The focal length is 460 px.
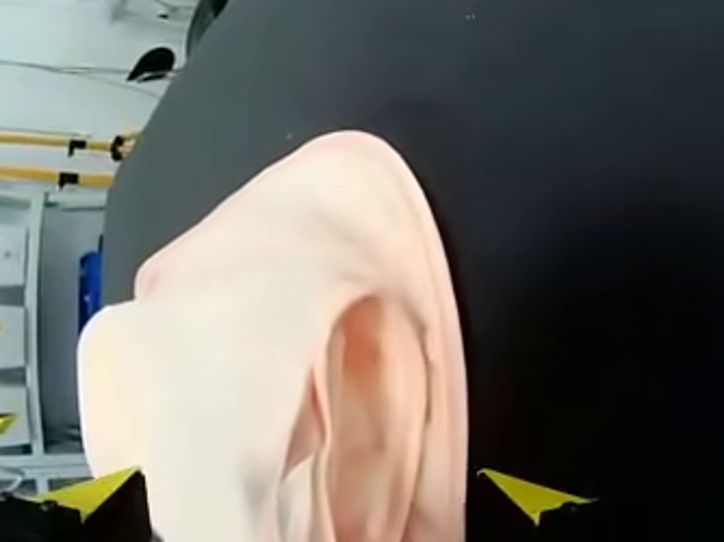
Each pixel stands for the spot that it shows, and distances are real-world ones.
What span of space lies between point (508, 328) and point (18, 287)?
2.06m

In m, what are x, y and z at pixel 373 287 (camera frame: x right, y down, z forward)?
(0.003, 0.005, 0.130)

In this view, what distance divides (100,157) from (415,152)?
88.08 inches

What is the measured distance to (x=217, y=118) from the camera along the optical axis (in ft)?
0.89

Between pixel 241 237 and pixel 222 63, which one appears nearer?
pixel 241 237

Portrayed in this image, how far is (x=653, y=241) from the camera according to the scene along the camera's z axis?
7.7 centimetres

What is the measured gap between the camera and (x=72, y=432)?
5.877 feet

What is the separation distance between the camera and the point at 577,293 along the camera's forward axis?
0.295 ft

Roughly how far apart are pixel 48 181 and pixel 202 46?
69.63 inches

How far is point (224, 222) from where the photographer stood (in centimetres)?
23.4

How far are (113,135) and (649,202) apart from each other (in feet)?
7.97

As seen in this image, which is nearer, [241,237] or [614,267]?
[614,267]

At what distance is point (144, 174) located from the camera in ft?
1.49

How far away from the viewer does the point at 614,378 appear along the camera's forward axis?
81 mm

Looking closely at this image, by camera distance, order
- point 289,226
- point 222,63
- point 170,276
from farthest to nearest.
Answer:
point 170,276
point 222,63
point 289,226

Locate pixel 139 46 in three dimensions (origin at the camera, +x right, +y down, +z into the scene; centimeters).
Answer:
(-116.7, -127.6, 208.4)

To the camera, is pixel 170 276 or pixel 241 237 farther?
pixel 170 276

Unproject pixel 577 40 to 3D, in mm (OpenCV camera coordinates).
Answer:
(51, -55, 89)

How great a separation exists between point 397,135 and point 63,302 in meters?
2.21

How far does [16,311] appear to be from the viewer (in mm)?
1519

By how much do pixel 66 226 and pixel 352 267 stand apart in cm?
218.5

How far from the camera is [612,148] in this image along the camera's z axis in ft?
0.28

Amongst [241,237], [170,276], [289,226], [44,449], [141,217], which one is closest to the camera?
[289,226]
